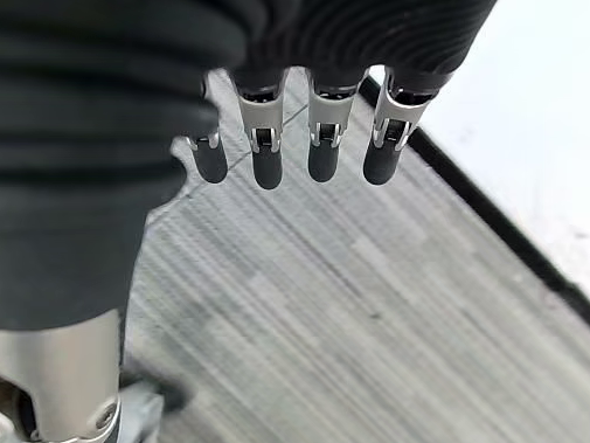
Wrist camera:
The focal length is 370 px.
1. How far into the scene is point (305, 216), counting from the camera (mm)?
689 millimetres
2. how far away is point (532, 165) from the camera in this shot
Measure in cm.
78.3 centimetres
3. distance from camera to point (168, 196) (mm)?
64 millimetres
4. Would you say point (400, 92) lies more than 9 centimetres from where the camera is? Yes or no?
yes
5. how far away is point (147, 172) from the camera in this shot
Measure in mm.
54 millimetres
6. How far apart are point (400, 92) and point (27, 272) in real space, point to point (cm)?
11.5 centimetres
